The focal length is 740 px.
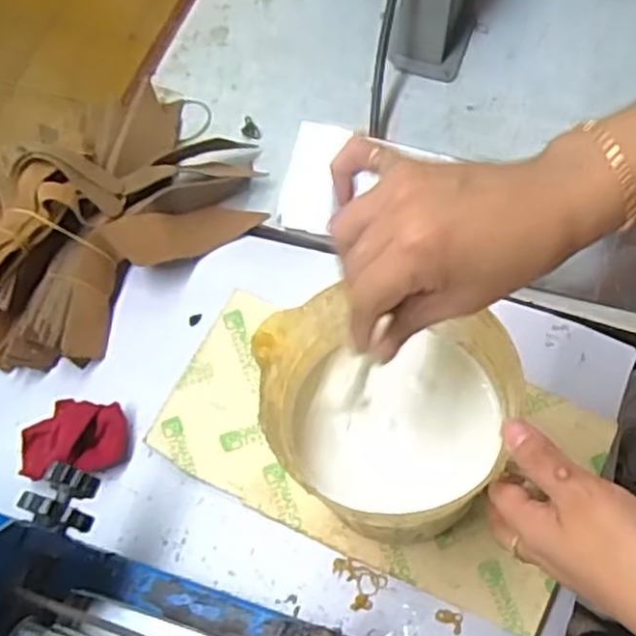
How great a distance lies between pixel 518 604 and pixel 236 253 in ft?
1.177

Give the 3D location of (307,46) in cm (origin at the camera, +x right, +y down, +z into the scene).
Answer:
(-0.7, -25.3, 74.1)

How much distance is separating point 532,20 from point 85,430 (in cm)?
54.7

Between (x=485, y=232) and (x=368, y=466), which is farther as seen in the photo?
(x=368, y=466)

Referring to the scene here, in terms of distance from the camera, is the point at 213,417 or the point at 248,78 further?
the point at 248,78

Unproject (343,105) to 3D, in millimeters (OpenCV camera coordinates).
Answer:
(25, -191, 705)

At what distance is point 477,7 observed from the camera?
74.6 cm

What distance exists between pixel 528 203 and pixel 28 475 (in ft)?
1.337

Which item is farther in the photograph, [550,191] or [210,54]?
[210,54]

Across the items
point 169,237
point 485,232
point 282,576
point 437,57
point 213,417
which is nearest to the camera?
point 485,232

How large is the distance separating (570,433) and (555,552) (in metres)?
0.215

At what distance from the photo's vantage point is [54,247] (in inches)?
23.49

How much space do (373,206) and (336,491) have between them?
0.192m

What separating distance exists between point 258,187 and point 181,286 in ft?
0.373

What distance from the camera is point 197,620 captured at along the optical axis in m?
0.486

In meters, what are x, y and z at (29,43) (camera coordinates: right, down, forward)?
(-0.688, -0.655, 2.002)

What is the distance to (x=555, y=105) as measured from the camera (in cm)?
65.1

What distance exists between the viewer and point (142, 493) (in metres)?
0.564

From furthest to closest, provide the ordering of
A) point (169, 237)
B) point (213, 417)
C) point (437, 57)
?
point (437, 57) → point (169, 237) → point (213, 417)

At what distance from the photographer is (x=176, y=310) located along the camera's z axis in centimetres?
62.1

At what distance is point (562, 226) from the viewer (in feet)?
1.077

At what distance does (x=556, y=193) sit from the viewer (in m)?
0.327

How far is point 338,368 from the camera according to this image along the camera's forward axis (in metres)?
0.467
